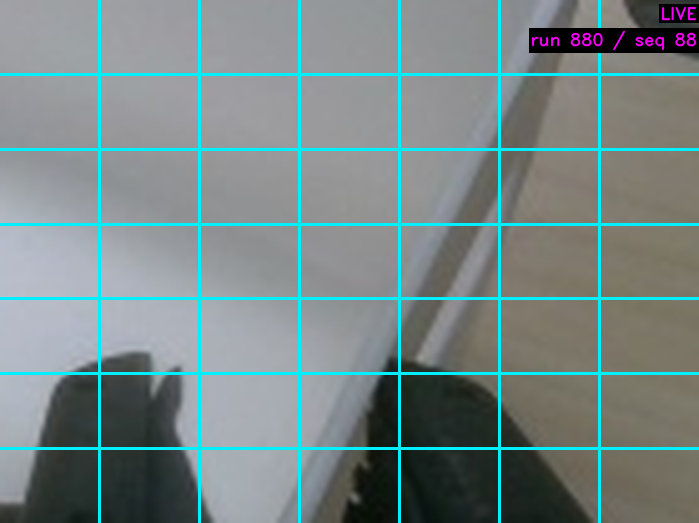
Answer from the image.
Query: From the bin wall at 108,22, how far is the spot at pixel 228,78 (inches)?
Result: about 1.2 inches
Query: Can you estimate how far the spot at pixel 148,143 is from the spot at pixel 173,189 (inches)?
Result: about 0.5 inches
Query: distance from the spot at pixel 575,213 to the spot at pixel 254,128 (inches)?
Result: about 3.6 inches
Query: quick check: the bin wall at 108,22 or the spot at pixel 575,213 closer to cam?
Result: the bin wall at 108,22
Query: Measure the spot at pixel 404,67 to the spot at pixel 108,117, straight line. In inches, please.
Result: about 3.0 inches
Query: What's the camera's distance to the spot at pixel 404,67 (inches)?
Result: about 9.4 inches
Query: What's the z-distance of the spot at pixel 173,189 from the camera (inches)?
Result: about 10.7 inches
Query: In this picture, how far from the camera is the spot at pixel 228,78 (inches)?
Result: about 10.0 inches
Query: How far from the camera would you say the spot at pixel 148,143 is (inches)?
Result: about 10.6 inches
